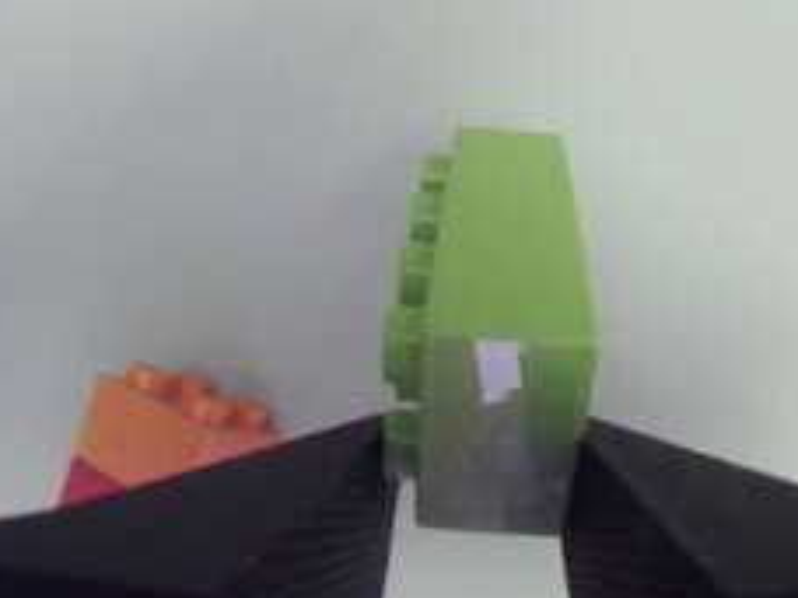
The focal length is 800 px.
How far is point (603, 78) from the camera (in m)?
0.175
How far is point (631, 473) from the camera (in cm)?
8.4
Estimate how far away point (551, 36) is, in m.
0.181
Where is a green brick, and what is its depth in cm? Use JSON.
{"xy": [491, 319], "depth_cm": 10.1}
